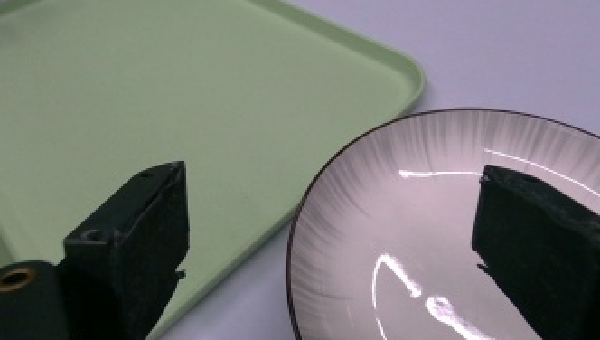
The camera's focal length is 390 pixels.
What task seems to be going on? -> Reaching for a plate
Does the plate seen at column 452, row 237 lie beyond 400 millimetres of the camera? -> no
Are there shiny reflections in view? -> Yes, there are bright reflections on the glossy round dish.
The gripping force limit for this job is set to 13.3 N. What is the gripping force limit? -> The gripping force limit is 13.3 N.
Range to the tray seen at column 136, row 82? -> 295 millimetres
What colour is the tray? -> Light green
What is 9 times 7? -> 9 times 7 is 63.
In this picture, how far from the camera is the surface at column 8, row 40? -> 348 millimetres
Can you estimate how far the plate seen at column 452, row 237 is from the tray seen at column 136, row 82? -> 245 millimetres
